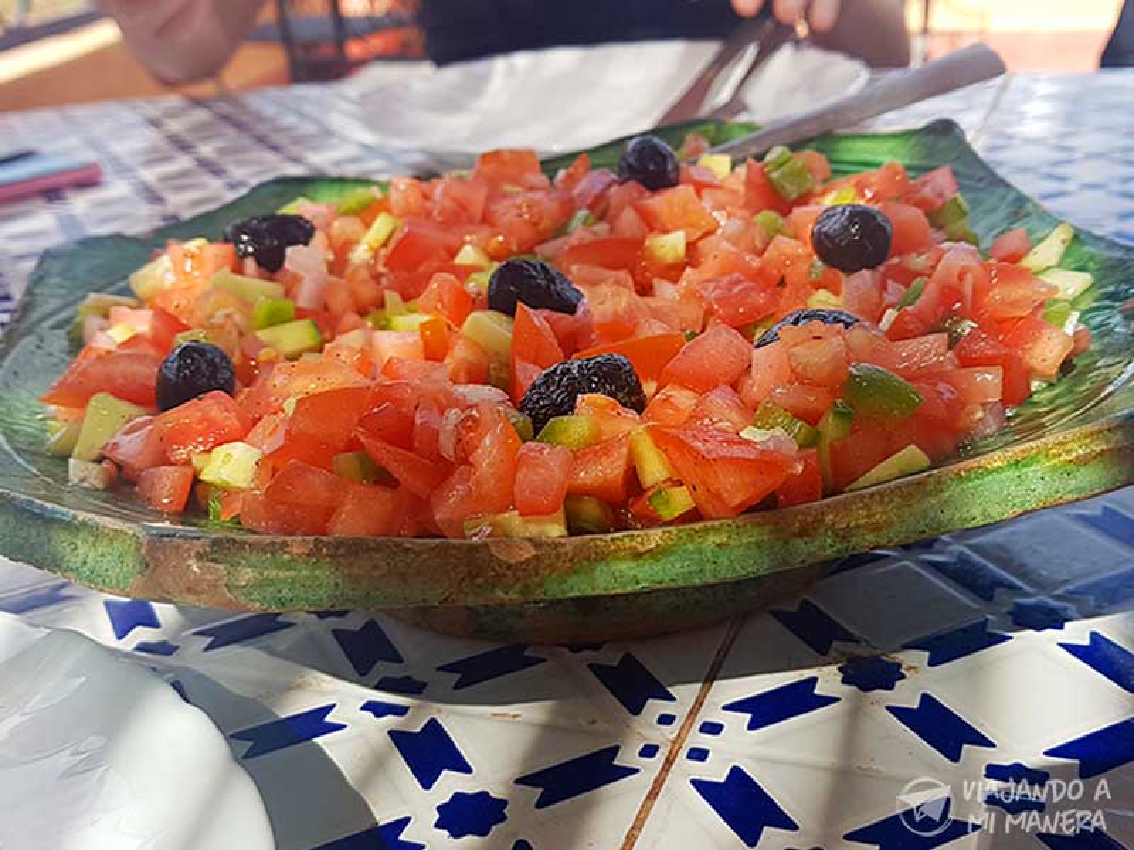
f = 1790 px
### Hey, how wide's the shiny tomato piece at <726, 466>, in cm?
1.7 centimetres

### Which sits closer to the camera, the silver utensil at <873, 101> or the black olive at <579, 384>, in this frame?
the black olive

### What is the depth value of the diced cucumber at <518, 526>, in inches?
14.2 inches

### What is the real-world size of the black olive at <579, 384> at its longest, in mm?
27 millimetres

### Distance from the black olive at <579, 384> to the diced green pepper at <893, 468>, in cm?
7.2 centimetres

